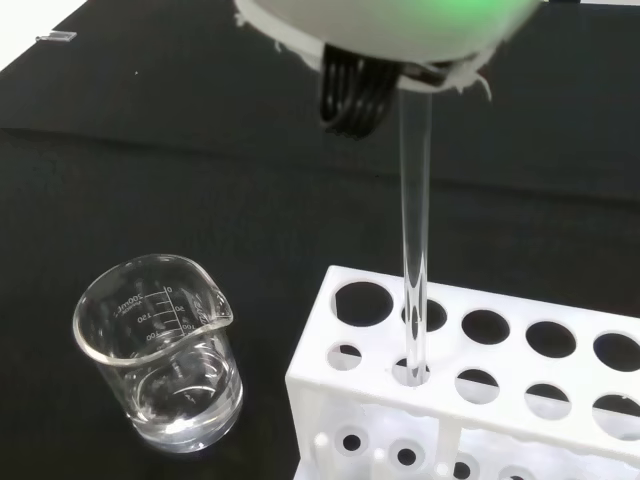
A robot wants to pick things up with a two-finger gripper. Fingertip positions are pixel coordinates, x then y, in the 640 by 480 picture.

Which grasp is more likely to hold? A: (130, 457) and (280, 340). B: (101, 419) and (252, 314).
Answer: B

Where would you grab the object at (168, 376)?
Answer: [[73, 379], [242, 303]]

